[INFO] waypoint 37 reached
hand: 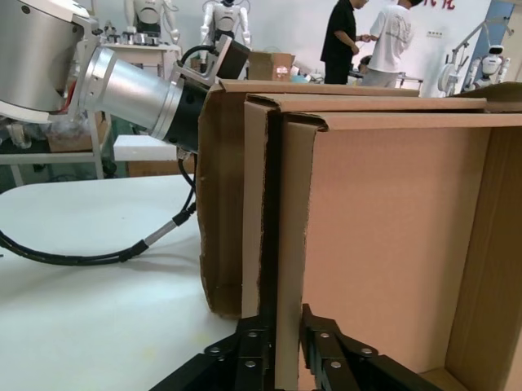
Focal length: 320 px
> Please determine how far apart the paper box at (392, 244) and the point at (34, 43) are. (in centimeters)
Approximately 35.4 cm.
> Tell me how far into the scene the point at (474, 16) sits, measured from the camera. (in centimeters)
Approximately 471.9 cm.
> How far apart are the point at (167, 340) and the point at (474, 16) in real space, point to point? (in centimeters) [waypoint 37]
Approximately 617.1 cm.
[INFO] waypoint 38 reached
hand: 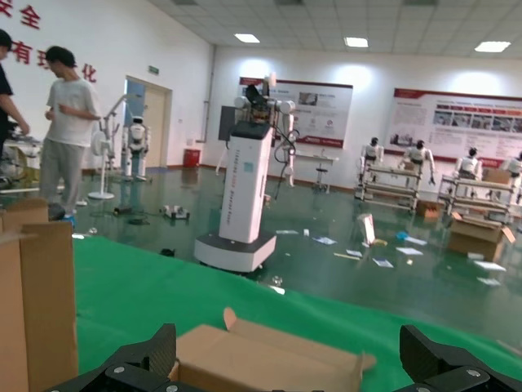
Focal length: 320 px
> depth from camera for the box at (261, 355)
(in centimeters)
Approximately 52.3 cm.
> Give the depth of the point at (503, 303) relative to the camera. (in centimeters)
Approximately 272.5 cm.
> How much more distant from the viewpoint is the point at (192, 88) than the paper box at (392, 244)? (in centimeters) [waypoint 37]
Approximately 11.9 cm.
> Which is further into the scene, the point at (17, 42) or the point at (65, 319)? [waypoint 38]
The point at (17, 42).
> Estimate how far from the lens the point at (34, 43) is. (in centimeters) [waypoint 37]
Approximately 28.5 cm.
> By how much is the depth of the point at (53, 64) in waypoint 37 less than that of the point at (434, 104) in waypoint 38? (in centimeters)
650.1 cm.
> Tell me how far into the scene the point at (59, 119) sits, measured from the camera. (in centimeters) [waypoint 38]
Approximately 292.4 cm.
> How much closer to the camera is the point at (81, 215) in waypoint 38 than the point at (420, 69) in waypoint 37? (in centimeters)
120.9 cm.
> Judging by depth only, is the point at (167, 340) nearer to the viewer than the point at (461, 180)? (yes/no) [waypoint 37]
No.
